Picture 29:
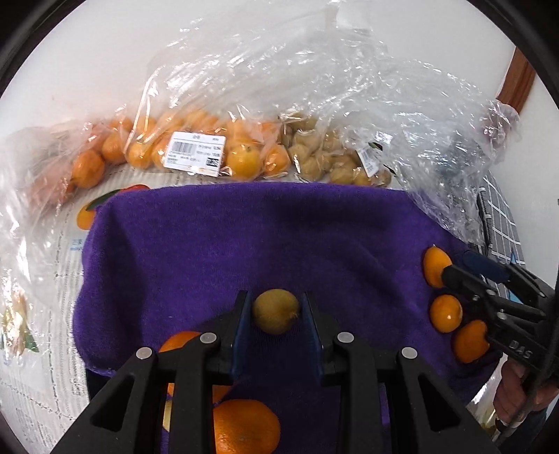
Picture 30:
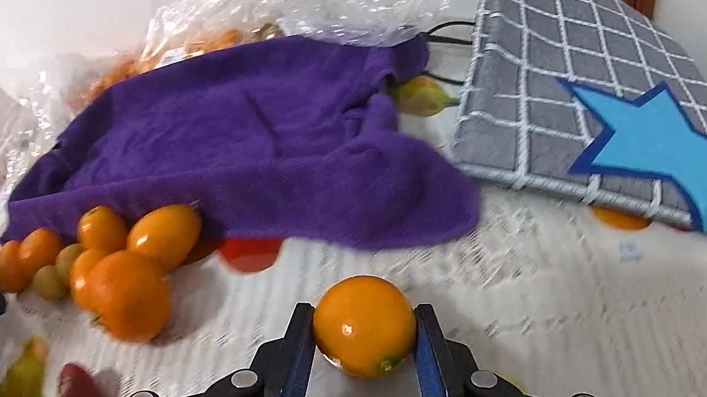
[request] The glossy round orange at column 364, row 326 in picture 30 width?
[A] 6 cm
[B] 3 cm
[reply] B
